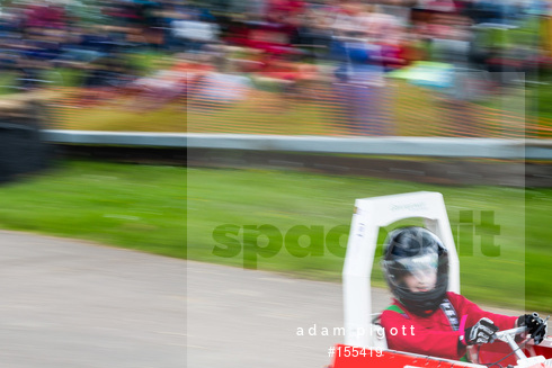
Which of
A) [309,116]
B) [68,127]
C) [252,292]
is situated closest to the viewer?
[252,292]

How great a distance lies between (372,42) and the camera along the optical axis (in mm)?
12617

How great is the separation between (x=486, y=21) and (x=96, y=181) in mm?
6058

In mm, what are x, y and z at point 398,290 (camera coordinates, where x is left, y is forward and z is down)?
(-647, 5064, 567)

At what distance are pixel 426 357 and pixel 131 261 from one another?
629 centimetres

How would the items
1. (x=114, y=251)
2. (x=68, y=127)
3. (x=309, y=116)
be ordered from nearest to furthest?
(x=114, y=251) < (x=309, y=116) < (x=68, y=127)

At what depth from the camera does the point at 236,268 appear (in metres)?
10.2

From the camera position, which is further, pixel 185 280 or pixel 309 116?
pixel 309 116

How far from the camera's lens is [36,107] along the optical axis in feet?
47.4

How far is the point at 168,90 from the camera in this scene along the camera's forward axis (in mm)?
14800

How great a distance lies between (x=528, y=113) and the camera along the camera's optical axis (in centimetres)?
1168

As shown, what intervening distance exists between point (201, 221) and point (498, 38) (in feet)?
14.1

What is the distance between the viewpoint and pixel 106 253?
10.9m

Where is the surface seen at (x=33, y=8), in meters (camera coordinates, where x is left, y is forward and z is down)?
(4.34, 17.98, -3.14)

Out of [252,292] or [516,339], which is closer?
[516,339]

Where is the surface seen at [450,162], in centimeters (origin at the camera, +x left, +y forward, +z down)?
(-213, 1172, -27)

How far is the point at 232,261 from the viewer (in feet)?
34.4

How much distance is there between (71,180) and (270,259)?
495cm

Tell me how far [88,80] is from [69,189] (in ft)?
9.16

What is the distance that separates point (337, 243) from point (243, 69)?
4036 millimetres

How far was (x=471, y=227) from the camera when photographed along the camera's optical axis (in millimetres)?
10519

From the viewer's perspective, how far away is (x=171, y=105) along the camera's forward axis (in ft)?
48.7

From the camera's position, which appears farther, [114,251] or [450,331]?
[114,251]
